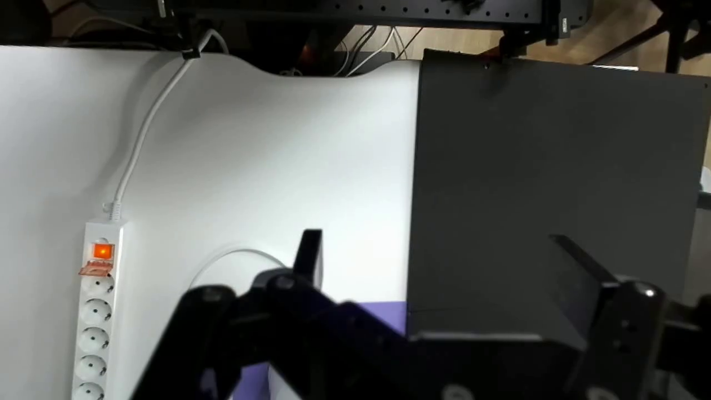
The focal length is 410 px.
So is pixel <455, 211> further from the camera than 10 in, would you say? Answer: yes
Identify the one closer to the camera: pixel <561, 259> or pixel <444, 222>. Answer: pixel <561, 259>
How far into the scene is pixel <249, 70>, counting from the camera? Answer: 23.9 in
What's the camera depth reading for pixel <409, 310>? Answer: 28.0 in
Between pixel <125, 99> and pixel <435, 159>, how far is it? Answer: 18.8 in
